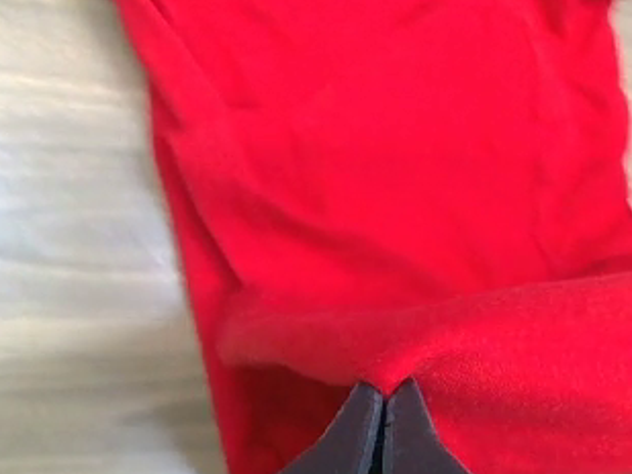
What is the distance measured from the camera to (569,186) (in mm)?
374

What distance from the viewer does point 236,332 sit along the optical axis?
27.4 cm

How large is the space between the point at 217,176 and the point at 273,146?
0.026 metres

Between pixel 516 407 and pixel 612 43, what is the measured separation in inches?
11.24

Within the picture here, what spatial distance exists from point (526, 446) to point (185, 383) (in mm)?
175

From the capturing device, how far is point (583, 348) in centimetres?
15.6

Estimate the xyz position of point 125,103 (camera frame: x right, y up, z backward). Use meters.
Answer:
(-0.068, 0.048, -0.308)

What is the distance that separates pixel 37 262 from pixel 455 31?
0.642 ft

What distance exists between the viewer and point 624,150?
380 millimetres

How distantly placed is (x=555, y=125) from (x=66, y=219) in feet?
0.718

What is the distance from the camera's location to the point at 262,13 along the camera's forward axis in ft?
1.058

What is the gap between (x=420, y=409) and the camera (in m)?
0.124

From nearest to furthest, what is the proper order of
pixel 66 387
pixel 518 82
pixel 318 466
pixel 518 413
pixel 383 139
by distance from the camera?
pixel 318 466 → pixel 518 413 → pixel 66 387 → pixel 383 139 → pixel 518 82

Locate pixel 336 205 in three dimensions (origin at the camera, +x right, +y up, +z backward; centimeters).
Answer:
(0.9, 1.2, -32.6)

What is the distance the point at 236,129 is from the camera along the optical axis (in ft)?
1.020

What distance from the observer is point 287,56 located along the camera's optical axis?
325 millimetres

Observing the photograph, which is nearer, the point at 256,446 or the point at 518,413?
the point at 518,413

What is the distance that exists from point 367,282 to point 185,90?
102 millimetres

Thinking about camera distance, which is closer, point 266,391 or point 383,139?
point 266,391

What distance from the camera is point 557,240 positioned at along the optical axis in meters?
0.369

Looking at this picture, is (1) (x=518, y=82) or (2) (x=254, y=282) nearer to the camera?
(2) (x=254, y=282)

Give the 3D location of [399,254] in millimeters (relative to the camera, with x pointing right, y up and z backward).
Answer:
(35, -7, -332)

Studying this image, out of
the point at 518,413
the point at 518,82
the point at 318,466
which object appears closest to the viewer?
the point at 318,466
